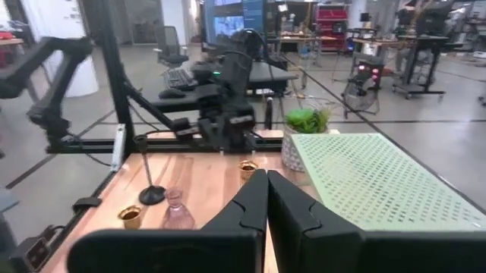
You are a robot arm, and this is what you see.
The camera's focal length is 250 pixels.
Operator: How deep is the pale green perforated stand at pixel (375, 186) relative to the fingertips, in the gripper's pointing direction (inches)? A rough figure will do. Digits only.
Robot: 11
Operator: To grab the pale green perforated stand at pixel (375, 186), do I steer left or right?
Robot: right
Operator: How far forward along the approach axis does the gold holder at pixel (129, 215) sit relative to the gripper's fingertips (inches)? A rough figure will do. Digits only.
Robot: 8
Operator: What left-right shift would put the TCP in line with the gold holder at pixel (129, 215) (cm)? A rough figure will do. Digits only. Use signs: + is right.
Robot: -18
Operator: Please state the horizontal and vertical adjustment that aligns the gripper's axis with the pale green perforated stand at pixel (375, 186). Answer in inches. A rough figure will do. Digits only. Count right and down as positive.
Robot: (8, 7)
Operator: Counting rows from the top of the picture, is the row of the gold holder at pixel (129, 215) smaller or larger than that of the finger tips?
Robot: larger
